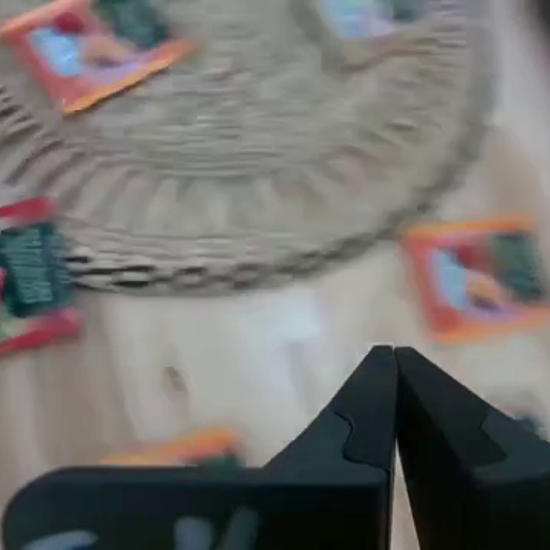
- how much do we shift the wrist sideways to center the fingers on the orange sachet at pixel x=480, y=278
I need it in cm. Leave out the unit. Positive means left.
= -6.5
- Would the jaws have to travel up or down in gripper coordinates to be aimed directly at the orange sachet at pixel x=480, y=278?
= down
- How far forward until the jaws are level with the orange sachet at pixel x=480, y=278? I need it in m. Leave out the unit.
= 0.163
